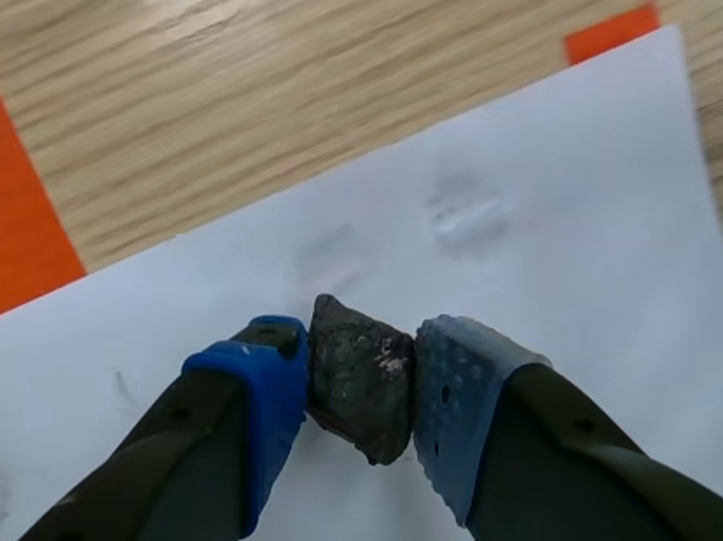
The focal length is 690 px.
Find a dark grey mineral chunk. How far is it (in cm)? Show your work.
Pixel: (360, 372)
Opposite edges: (309, 380), (413, 380)
Span in the image = 413 - 309 = 104 px
True span ≈ 2.2 cm
Depth = focal length · true span / span in the image = 690 · 2.2 / 104 = 14.6 cm
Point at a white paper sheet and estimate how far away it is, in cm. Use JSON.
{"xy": [559, 253], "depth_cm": 13.3}
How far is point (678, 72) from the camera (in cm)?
13.0
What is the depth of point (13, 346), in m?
0.12
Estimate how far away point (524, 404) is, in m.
0.11
